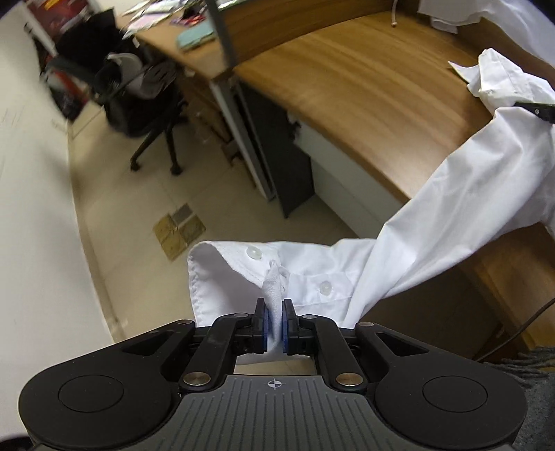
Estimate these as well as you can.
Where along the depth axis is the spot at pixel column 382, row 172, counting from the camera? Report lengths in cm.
28.9 cm

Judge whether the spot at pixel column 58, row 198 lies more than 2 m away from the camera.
no

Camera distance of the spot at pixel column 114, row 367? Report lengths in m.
0.054 m

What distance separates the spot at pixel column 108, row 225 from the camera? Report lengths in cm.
110.6 cm

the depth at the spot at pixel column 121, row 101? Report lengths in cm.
79.6 cm

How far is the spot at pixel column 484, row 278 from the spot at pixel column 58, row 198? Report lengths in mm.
1673 mm

